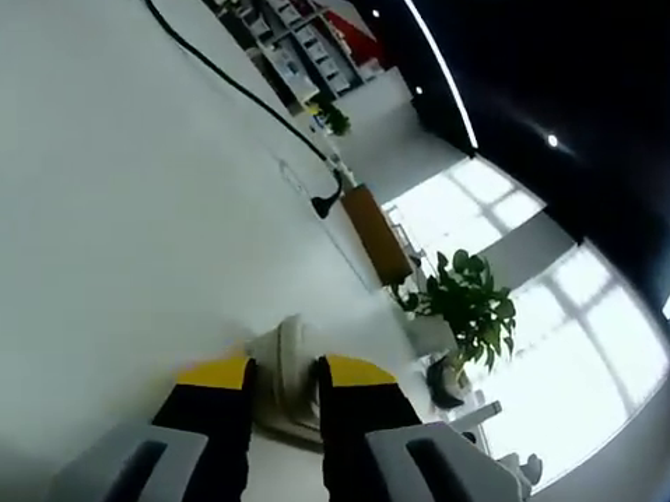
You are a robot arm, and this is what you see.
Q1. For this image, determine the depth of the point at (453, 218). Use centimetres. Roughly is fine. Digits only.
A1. 380

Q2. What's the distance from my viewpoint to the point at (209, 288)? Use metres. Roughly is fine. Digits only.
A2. 0.14

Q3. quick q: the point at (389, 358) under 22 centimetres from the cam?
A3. nope

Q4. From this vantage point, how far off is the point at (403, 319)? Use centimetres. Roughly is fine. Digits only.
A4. 91

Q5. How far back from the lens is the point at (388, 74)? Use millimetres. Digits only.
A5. 5041

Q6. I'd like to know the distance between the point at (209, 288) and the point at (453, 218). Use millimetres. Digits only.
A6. 4051

